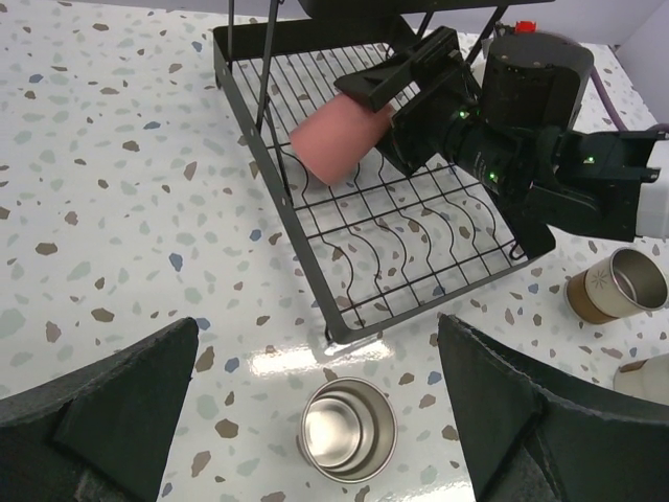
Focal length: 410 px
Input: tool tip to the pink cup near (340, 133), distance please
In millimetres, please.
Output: 310 mm
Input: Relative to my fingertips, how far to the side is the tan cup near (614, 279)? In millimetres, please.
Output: right: 316 mm
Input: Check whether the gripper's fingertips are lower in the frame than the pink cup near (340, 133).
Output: yes
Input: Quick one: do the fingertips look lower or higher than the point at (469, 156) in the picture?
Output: lower
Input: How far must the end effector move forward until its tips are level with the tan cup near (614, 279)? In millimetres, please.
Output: 198 mm
